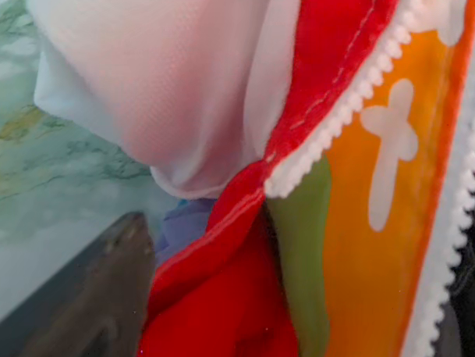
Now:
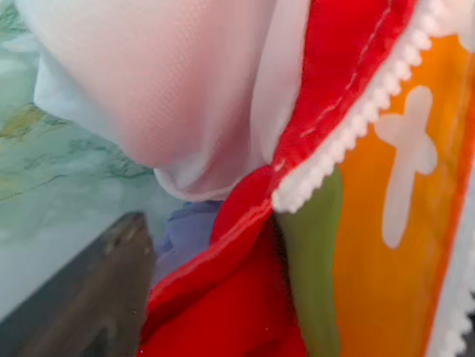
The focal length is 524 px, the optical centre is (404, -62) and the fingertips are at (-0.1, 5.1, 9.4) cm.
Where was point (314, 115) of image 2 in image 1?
[304, 108]
